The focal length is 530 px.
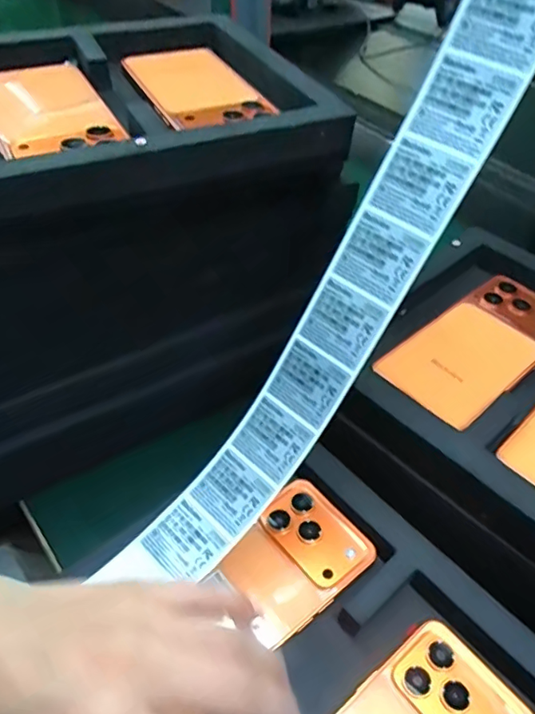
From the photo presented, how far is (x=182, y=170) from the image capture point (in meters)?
0.331

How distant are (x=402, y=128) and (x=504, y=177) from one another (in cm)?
70.6

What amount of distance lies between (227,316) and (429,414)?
0.198 meters

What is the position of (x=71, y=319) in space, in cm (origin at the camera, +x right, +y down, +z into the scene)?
(-13.5, -2.3, 37.5)

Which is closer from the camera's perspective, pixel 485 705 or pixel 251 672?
pixel 251 672

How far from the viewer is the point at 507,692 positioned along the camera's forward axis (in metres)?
0.265

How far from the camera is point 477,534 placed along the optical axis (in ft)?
1.077

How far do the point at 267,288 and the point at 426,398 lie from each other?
17.5 centimetres

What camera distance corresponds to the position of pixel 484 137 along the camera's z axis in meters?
0.247

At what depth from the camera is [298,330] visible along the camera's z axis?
0.291 m

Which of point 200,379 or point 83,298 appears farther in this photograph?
point 200,379

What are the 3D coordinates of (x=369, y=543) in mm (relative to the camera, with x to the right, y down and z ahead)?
(66, 122, 328)

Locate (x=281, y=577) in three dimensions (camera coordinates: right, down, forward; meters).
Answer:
(0.009, 0.136, 0.311)

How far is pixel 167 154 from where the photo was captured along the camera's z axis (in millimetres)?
318

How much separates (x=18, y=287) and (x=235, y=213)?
0.493 feet

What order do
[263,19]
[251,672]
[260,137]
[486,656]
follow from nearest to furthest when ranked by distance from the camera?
[251,672] < [486,656] < [260,137] < [263,19]

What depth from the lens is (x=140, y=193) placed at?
327 millimetres

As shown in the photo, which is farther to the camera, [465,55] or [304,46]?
[304,46]

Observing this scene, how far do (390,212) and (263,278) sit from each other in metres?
0.182

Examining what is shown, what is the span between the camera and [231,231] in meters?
0.393

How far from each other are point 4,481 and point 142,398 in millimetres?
123

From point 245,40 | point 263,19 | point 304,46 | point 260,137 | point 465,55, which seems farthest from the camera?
point 304,46

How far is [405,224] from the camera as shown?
26.4 cm
